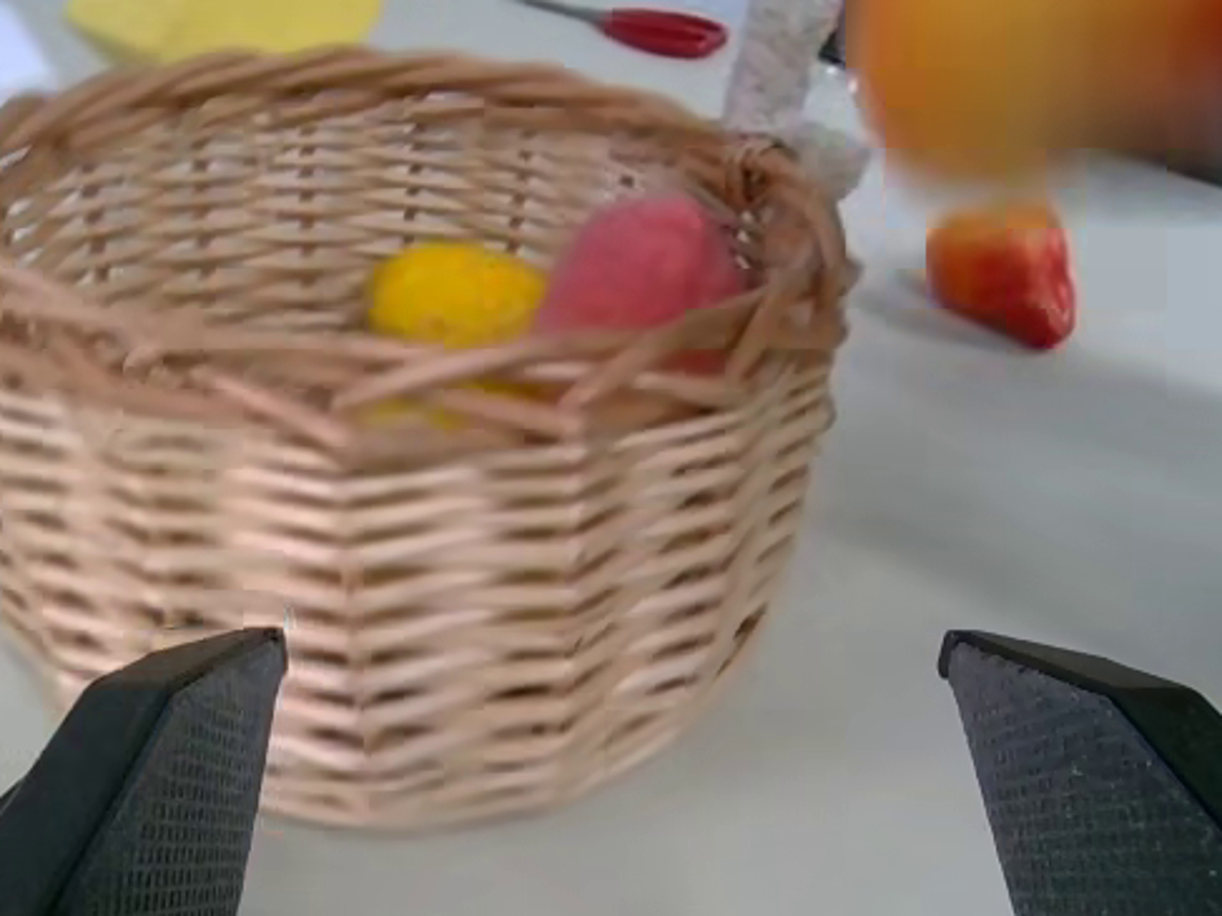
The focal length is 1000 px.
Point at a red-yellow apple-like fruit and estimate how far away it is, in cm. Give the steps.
Pixel: (1004, 272)
Opposite edges: (927, 277), (1072, 277)
Apparent size = 1072 - 927 = 145 px
Physical size ≈ 5.6 cm
Distance = focal length × physical size / apparent size = 1000 × 5.6 / 145 = 38.6 cm
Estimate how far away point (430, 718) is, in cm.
18.7
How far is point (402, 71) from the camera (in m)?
0.28
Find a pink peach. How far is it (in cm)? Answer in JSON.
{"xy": [646, 262], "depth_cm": 23.6}
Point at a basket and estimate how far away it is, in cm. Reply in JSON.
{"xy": [375, 591], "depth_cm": 16.8}
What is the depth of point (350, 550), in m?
0.16
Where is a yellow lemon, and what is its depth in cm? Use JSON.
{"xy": [445, 294], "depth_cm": 28.6}
